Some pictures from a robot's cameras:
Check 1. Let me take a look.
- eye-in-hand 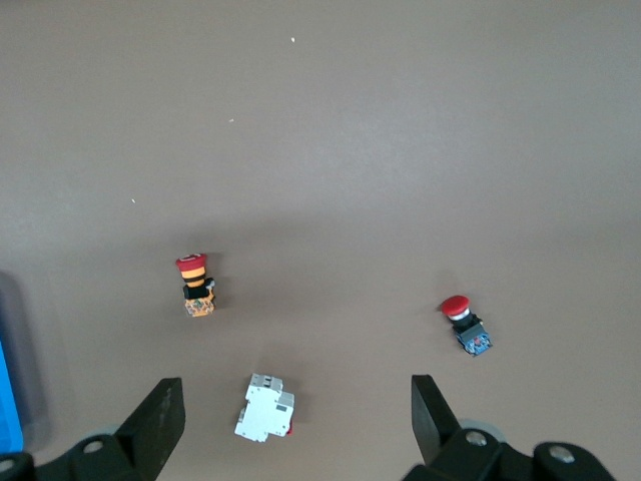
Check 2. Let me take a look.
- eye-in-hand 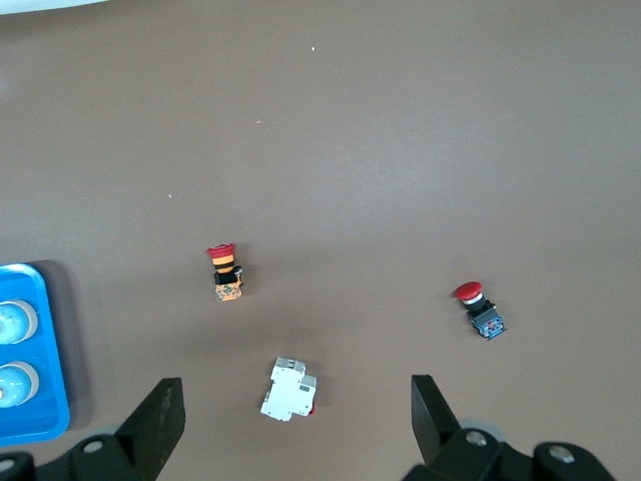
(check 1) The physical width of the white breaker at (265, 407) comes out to 6.4 centimeters.
